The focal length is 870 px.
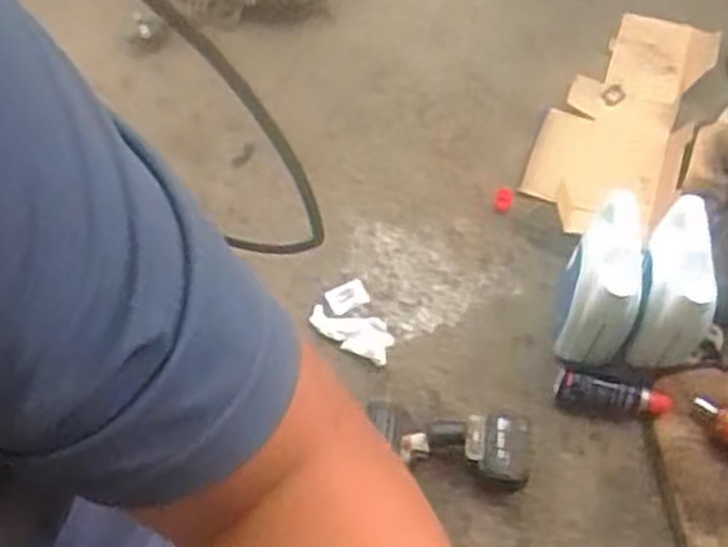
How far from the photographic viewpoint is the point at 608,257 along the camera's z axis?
1.307m

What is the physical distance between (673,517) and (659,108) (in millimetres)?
767

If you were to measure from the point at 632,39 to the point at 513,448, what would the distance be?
0.850 m

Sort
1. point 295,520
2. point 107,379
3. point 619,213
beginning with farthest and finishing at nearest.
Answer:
point 619,213, point 295,520, point 107,379

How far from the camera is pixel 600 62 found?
1725 millimetres

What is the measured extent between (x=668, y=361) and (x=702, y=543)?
0.292 m

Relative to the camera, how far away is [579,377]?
146.6cm

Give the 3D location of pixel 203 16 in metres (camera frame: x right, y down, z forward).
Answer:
(-0.392, -0.627, 2.144)

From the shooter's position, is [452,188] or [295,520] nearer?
[295,520]

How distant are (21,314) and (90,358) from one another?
0.023 metres

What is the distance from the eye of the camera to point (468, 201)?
5.487 ft

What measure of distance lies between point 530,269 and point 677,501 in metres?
0.470

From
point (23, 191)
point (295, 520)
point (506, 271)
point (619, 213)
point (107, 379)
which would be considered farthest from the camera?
point (506, 271)

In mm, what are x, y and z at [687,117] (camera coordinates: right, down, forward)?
(611, -295, 1641)

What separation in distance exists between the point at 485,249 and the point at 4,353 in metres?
1.451

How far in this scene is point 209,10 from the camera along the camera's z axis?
211.4 cm

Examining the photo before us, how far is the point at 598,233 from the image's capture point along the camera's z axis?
1380 mm

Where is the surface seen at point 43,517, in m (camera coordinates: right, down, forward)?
(-0.119, 0.090, 0.326)

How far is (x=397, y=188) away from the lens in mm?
1726

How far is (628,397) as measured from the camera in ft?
4.743

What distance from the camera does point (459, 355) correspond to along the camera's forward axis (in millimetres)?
1554

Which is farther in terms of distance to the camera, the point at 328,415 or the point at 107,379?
the point at 328,415
